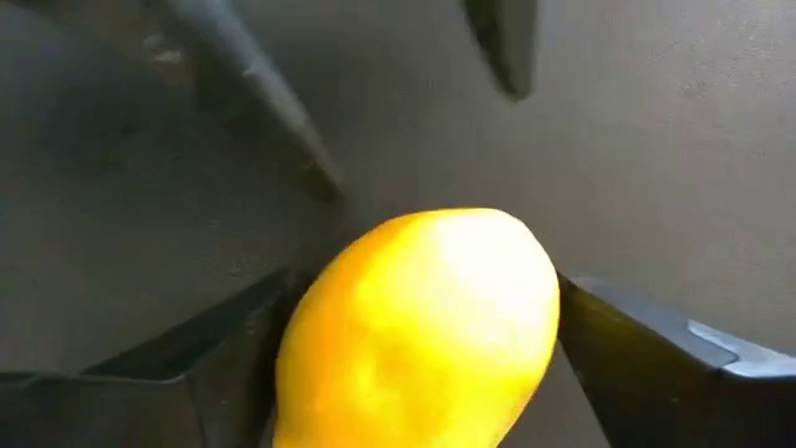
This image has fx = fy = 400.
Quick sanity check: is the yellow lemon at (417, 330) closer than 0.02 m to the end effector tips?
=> No.
